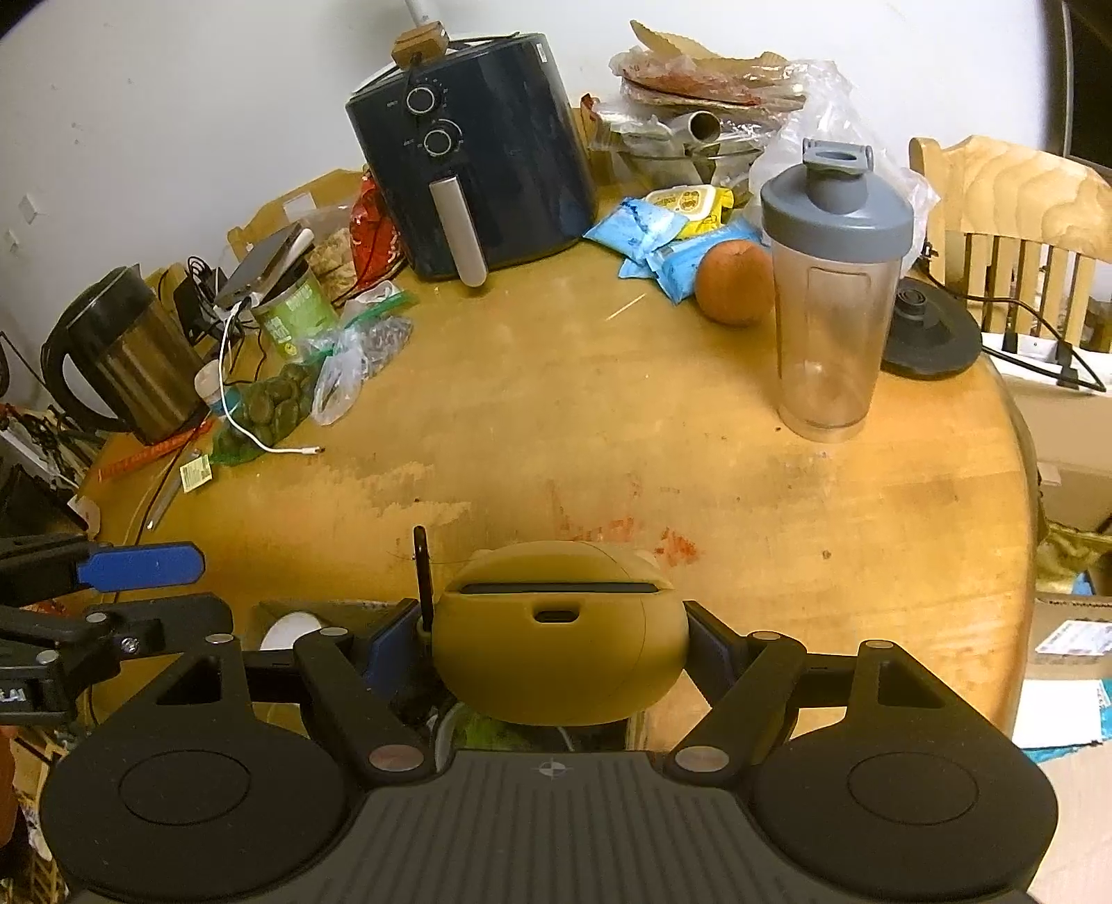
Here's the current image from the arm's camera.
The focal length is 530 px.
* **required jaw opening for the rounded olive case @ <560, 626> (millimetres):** 61
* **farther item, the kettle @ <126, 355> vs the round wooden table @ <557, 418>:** kettle
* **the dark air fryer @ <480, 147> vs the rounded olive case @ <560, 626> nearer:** rounded olive case
